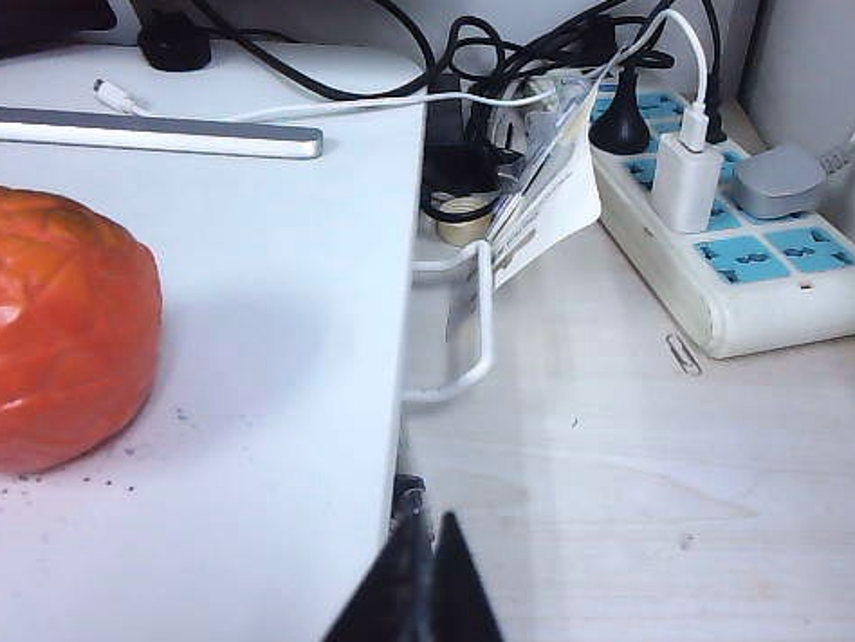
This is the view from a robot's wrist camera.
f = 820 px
Is the power strip found on the right side of the jaws from the camera's view?
Yes
I need to center on the orange. Shift left or right?
Left
how far do I still have to push forward to be even with the power strip
~28.6 centimetres
